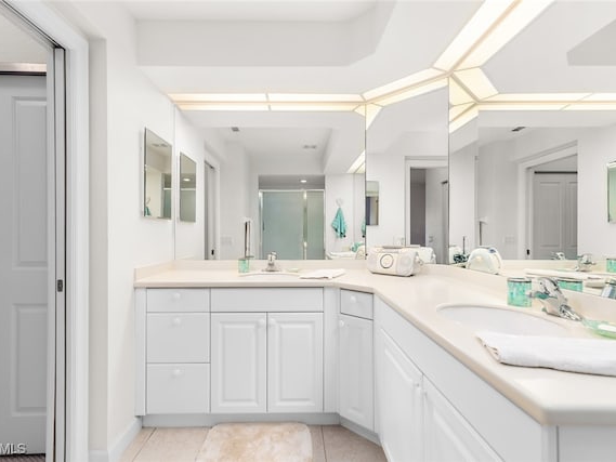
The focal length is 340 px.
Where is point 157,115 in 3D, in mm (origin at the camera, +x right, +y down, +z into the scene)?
(-988, -760, 2191)

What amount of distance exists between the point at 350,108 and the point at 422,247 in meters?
1.16

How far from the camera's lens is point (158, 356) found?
6.31 feet

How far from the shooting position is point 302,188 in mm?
2640

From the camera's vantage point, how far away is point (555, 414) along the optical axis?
1.81ft

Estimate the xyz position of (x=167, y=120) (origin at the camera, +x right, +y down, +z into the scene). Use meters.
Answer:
(-0.98, -0.77, 2.34)

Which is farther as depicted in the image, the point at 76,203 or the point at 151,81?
the point at 151,81

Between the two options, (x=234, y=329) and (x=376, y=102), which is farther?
(x=376, y=102)

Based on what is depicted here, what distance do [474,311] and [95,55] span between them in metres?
2.08

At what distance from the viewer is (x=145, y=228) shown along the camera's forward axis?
6.69 feet

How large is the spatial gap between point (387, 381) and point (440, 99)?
5.82 ft

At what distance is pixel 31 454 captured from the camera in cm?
172

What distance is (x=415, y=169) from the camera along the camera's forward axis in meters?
2.41

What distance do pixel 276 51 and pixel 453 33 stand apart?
950 millimetres

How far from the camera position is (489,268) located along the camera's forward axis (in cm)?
174

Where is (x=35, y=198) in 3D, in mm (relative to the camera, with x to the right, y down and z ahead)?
(-1425, -170, 1725)

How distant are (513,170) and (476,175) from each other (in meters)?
0.36

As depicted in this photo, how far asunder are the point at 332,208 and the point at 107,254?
1590 millimetres

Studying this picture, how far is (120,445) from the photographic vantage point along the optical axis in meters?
1.73

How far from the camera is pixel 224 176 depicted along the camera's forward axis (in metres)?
2.60

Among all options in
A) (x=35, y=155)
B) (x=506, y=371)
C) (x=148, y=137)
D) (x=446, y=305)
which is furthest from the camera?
(x=148, y=137)

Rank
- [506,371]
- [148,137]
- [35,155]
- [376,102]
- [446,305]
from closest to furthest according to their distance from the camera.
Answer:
[506,371] → [446,305] → [35,155] → [148,137] → [376,102]

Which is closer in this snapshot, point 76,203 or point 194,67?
point 76,203
